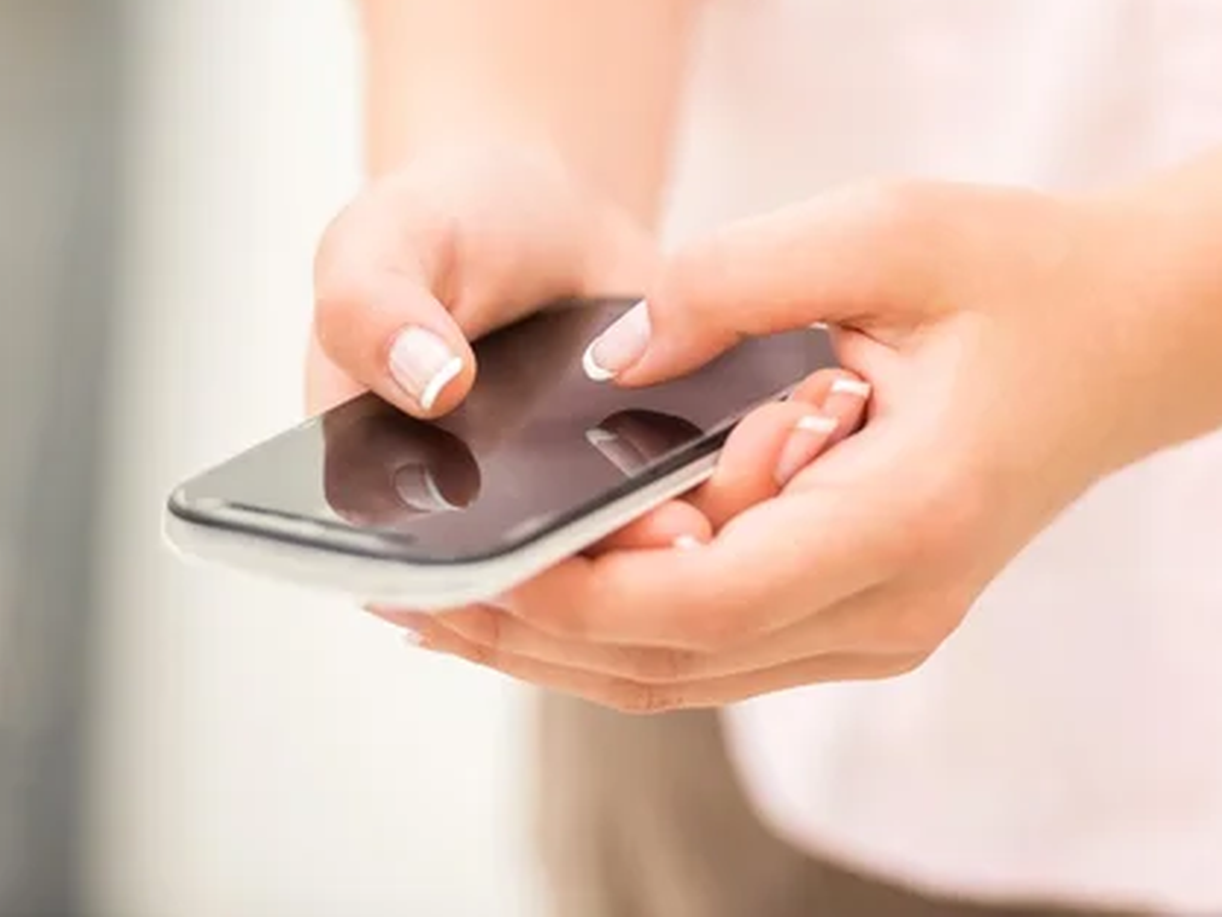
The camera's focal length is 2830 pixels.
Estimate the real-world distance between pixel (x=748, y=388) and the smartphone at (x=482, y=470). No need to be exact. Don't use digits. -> Fifty-four millimetres.
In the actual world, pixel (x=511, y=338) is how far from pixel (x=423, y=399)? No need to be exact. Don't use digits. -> Forty-one millimetres.
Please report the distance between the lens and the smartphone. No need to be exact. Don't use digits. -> Four hundred seventy-seven millimetres.
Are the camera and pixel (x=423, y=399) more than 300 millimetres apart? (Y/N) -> Y.
